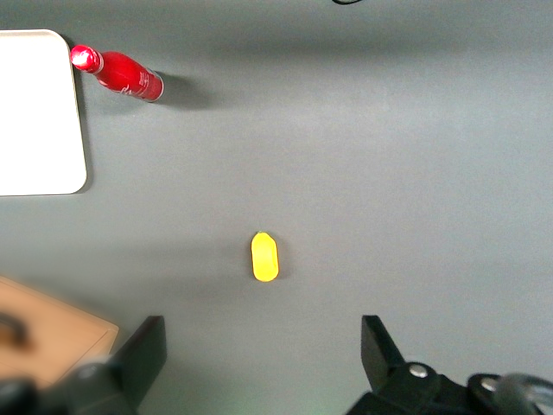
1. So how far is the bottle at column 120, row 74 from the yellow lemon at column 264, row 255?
About 336 mm.
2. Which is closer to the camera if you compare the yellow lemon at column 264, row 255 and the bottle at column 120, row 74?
The bottle.
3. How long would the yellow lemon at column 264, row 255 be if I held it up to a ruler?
About 89 mm.
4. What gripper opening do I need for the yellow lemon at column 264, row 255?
About 44 mm.
